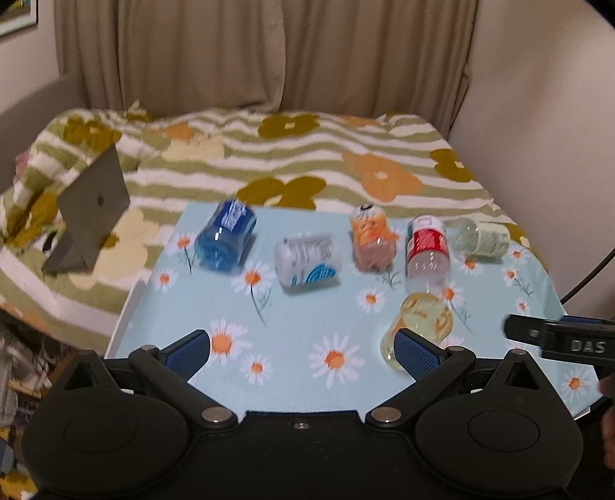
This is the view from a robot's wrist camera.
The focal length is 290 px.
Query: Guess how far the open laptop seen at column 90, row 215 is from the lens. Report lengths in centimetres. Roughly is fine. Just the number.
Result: 56
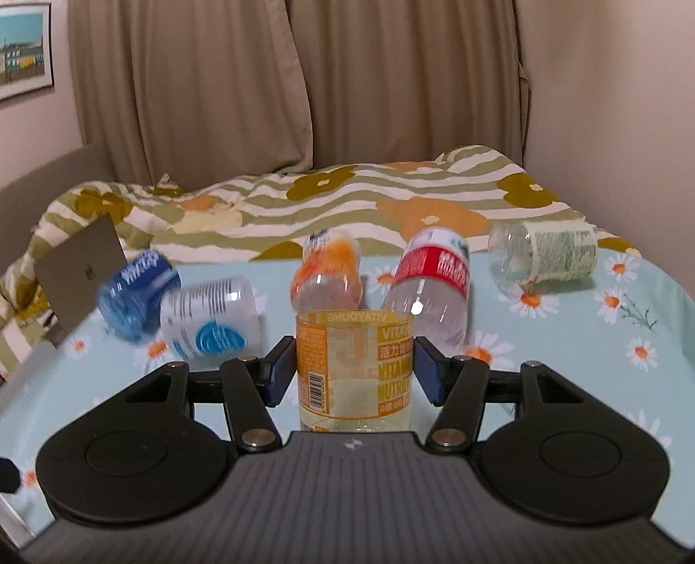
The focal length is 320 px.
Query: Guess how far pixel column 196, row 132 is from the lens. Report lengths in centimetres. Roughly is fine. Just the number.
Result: 133
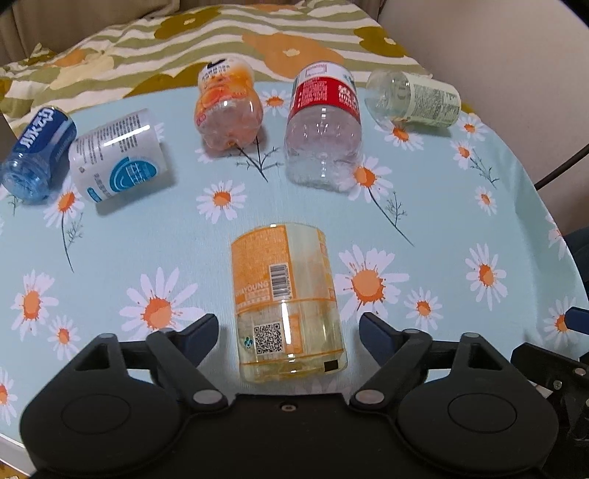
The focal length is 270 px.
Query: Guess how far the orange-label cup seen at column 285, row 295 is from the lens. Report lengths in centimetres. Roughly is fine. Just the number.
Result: 13
